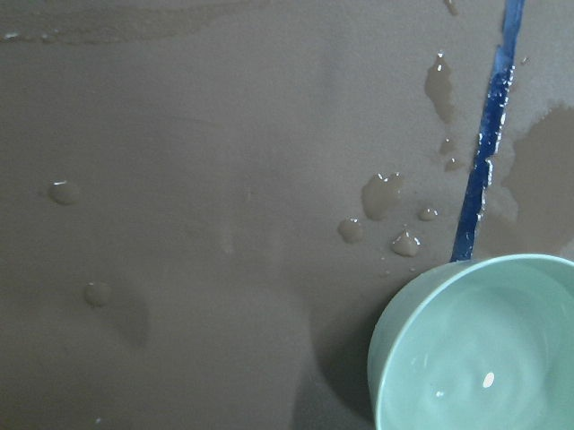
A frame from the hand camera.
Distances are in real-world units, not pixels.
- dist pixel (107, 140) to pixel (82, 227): 40 millimeters
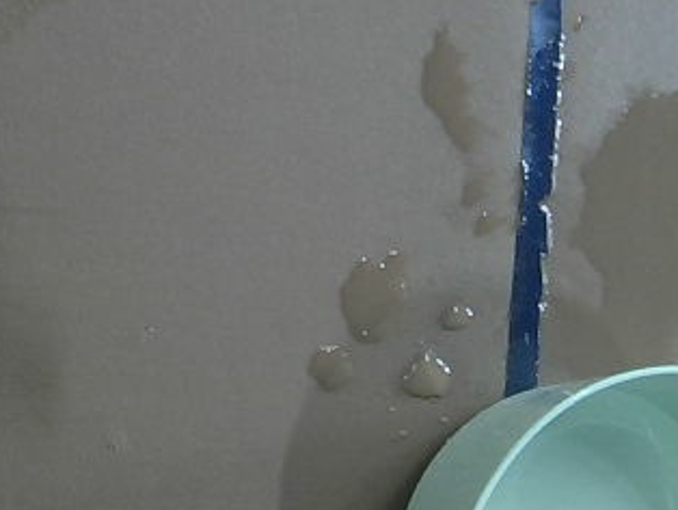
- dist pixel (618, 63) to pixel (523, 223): 55 millimeters
